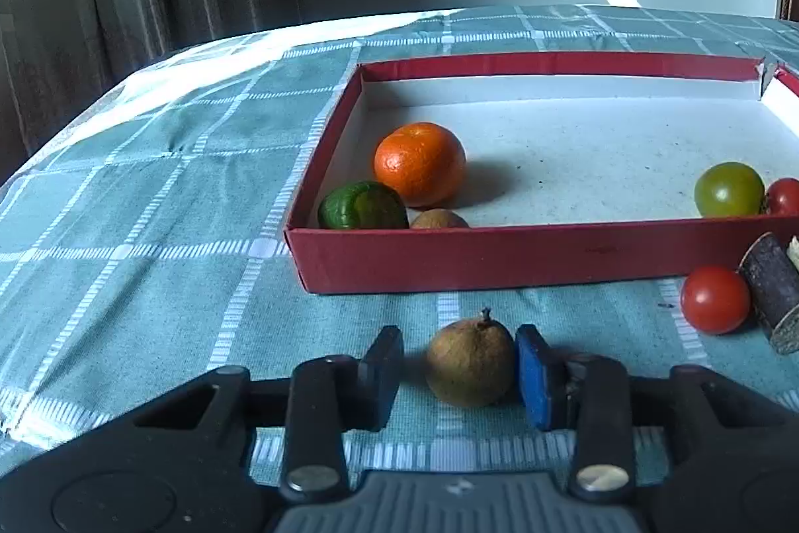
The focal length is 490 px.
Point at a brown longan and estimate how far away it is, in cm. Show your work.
Location: (471, 361)
Endpoints: (470, 318), (470, 408)
Size in pixels = 408 - 318 = 90 px
Physical size ≈ 2.8 cm
Depth = focal length × physical size / size in pixels = 490 × 2.8 / 90 = 15.2 cm
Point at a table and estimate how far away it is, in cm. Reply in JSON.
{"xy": [143, 222], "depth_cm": 24.5}
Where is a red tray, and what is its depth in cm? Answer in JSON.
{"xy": [493, 262], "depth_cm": 18.2}
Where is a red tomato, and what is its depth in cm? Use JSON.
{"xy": [715, 300], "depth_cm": 15.8}
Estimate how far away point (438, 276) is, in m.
0.187
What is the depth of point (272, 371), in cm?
16.5
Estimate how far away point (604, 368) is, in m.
0.094
